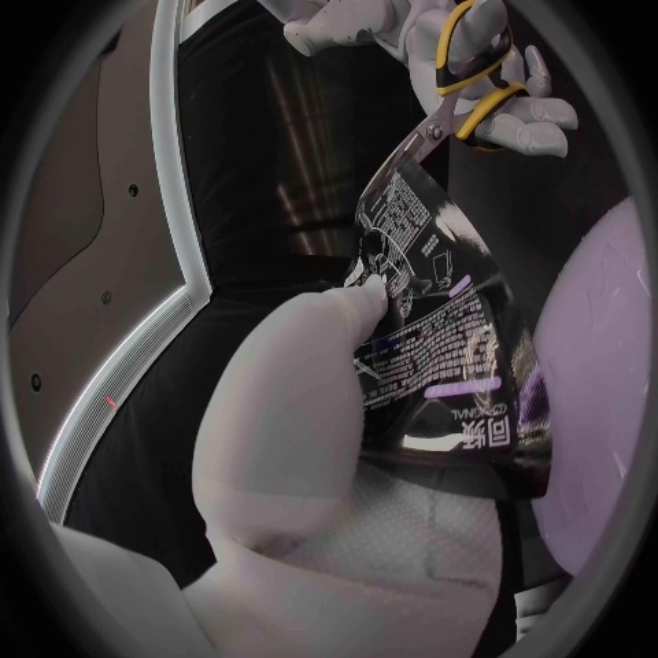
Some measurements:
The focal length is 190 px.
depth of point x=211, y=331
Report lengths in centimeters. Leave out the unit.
114.7
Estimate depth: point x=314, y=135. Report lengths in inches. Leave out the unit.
33.0
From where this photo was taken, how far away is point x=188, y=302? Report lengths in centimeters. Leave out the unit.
122.5
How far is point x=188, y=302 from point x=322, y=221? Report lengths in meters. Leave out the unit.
1.151
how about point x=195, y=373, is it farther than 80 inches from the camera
No.
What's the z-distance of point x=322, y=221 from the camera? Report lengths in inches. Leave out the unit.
43.2
